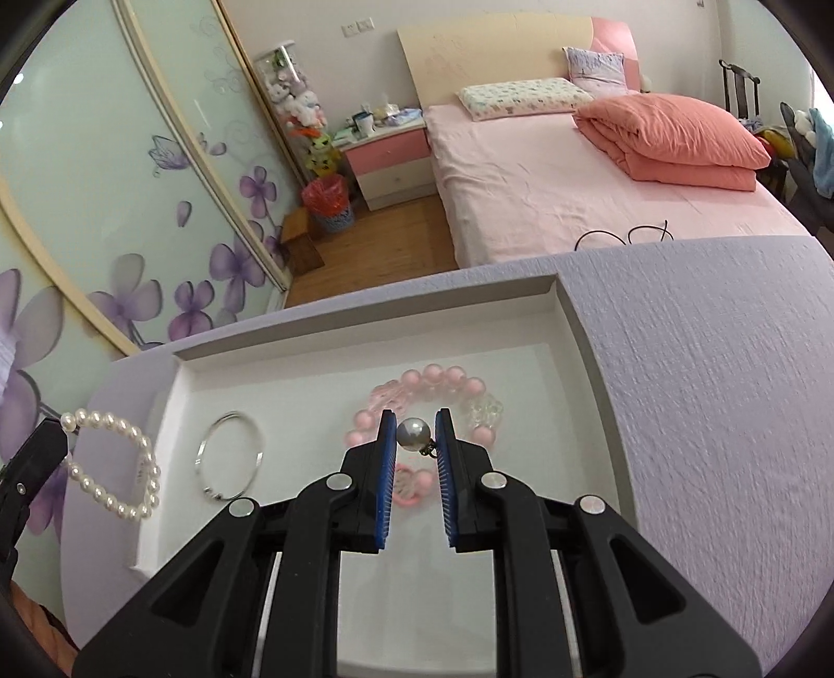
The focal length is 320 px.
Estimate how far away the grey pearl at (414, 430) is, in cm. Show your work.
Real size ≈ 1.3 cm
Opposite edges: (414, 417), (414, 451)
Size in pixels = 451 - 417 = 34 px
Depth = focal length × real size / size in pixels = 320 × 1.3 / 34 = 12.2 cm
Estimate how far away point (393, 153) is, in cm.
150.6
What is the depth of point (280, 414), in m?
0.207
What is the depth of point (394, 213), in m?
1.709
